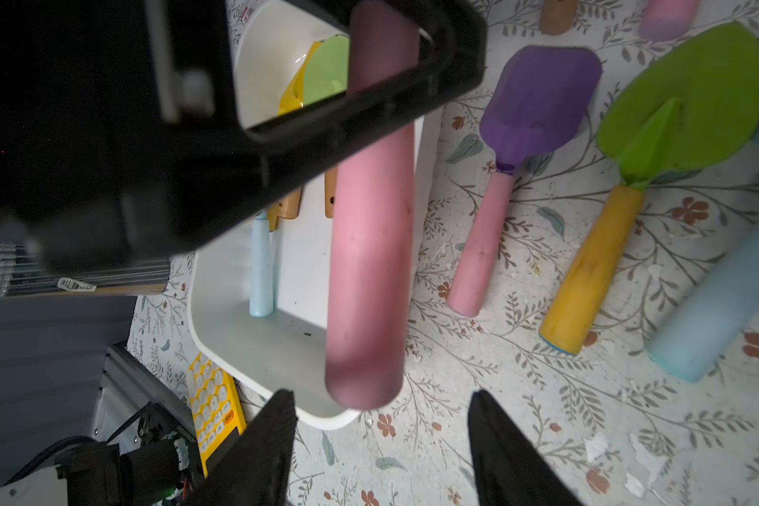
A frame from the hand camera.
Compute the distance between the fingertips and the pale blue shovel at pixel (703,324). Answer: 18.0 centimeters
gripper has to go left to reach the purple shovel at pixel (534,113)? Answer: no
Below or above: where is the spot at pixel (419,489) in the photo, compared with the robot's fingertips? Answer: below
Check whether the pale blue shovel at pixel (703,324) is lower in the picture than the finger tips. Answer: no
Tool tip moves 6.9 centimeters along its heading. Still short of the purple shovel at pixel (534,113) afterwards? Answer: yes
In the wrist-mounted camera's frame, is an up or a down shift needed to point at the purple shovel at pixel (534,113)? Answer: up
